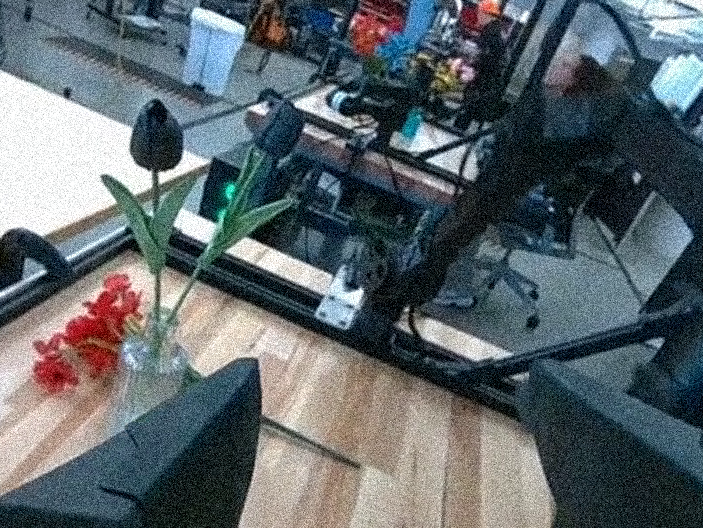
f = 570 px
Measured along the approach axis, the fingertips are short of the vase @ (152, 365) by 13 in.
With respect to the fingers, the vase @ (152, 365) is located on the left.
